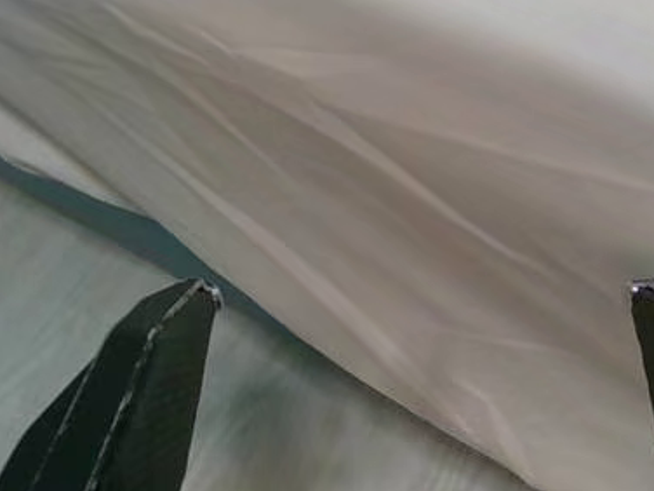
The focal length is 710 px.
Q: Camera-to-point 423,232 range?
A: Somewhere near 25.2 cm.
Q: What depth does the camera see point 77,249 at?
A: Estimated at 72.4 cm.
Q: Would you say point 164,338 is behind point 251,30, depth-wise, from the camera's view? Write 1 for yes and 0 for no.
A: 0
